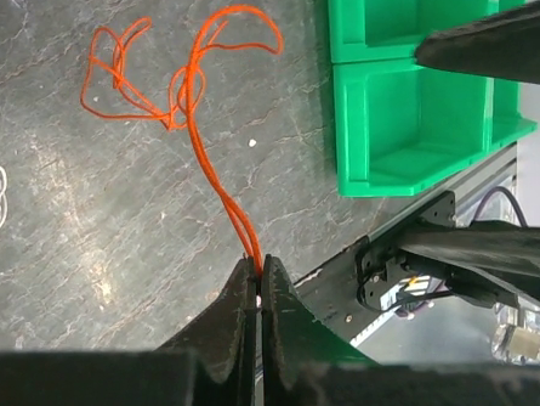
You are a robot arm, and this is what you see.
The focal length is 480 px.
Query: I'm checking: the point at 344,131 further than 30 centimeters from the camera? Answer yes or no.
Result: Yes.
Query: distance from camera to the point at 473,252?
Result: Its depth is about 14.7 centimeters.
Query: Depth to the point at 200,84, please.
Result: The depth is 35.6 centimeters.
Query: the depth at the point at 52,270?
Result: 30.8 centimeters.
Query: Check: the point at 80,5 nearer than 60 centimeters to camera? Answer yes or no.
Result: Yes.
